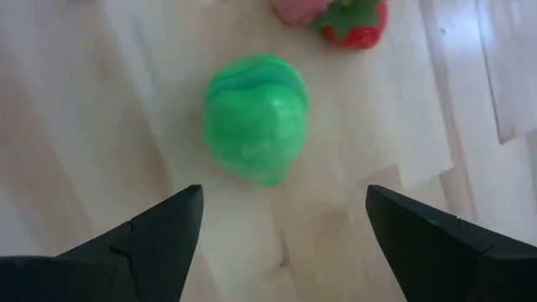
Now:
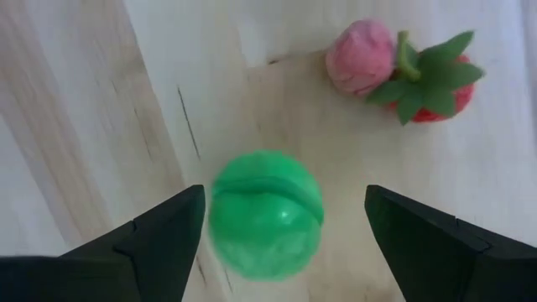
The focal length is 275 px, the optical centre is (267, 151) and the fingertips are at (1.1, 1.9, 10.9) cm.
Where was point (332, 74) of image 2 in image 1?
[278, 5]
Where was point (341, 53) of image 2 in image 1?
out of view
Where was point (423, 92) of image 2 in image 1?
[351, 15]
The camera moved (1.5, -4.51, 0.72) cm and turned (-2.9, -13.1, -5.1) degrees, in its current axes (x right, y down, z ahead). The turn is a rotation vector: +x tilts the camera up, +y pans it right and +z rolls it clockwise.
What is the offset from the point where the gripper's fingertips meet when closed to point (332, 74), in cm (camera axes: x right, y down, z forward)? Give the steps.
In image 1: (278, 5)
Lens distortion: small
Without the rotation = (278, 5) rotated by (2.9, 13.1, 5.1) degrees = (359, -16)
Disparity in y = -16 - 74 = -90 px
Pixels from centre = -16 - 151 = -167 px
Depth = (focal length * move down - pixels from centre * move ahead) / disparity = (275 * (-4.51) - (-167) * 0.72) / (-90) = (-1240.25 - (-120.24)) / (-90) = -1120.01 / (-90) = 12.4 cm
Right of the camera = (x - centre x) * depth / focal length = (332 - 267) * 12.4 / 275 = 2.9 cm
Down from the camera = (y - centre y) * depth / focal length = (74 - 151) * 12.4 / 275 = -3.5 cm
Offset = (right, down, depth) - fingertips = (2.9, -3.5, 12.4) - (1.1, 1.9, 10.9) = (1.8, -5.4, 1.5) cm
Would closing now pinch that exact spot? no
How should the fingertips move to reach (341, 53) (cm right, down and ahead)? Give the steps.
In image 1: out of view, so can't triangulate
Depth ~ 11.1 cm
Right of the camera = (x - centre x) * depth / focal length = (341 - 267) * 11.1 / 275 = 3.0 cm
Down from the camera = (y - centre y) * depth / focal length = (53 - 151) * 11.1 / 275 = -4.0 cm
Offset = (right, down, depth) - fingertips = (3.0, -4.0, 11.1) - (1.1, 1.9, 10.9) = (1.9, -5.9, 0.2) cm
Would closing now pinch that exact spot? no
